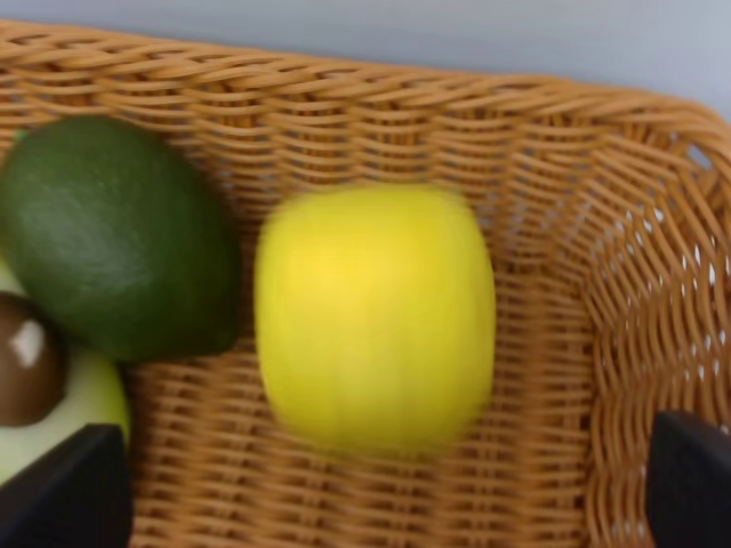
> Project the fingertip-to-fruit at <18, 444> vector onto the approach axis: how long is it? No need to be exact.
8 centimetres
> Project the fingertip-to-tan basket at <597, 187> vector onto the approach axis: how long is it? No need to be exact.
12 centimetres
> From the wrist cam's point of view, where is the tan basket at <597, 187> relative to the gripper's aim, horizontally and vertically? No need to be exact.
right 7 centimetres and up 2 centimetres
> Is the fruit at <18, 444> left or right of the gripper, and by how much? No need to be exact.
left 11 centimetres
